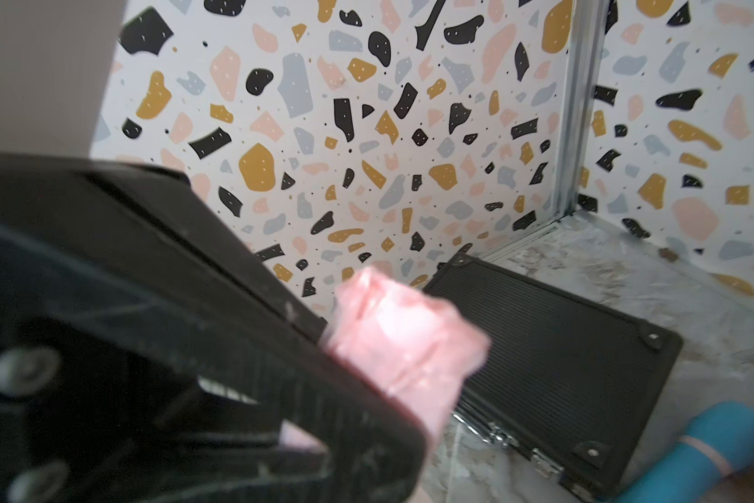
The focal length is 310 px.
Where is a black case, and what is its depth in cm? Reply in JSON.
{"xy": [561, 396], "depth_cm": 33.9}
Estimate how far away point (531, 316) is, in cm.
41.7
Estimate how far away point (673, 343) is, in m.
0.34
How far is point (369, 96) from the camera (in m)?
0.45
